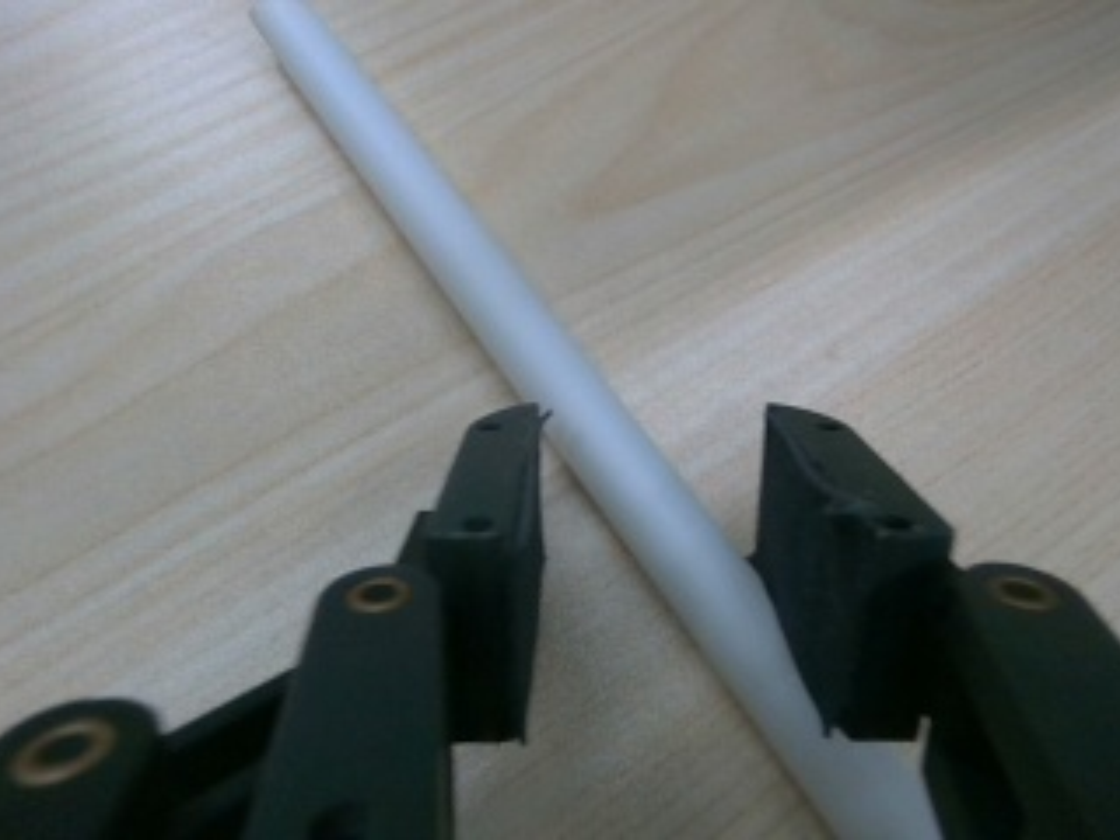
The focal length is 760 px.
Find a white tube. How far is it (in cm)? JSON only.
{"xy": [866, 792], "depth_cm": 8.1}
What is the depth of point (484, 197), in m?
0.140
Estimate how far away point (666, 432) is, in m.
0.121
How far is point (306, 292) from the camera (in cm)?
13.1
